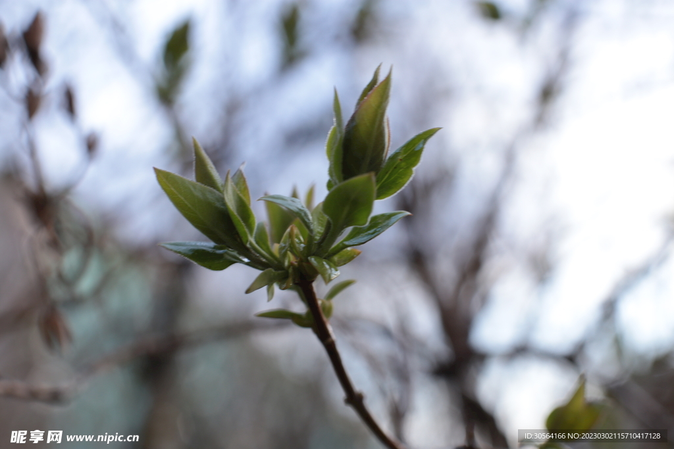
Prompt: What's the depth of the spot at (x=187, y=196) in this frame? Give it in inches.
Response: Around 3.5 in.

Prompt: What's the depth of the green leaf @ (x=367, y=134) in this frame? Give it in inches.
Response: Around 3.5 in.

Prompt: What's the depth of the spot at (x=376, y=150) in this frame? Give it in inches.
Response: Around 3.6 in.

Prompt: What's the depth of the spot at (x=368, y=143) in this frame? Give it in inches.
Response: Around 3.5 in.

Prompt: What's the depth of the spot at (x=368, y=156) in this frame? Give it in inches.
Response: Around 3.6 in.

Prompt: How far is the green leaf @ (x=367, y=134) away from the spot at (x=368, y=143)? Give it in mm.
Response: Around 2 mm.

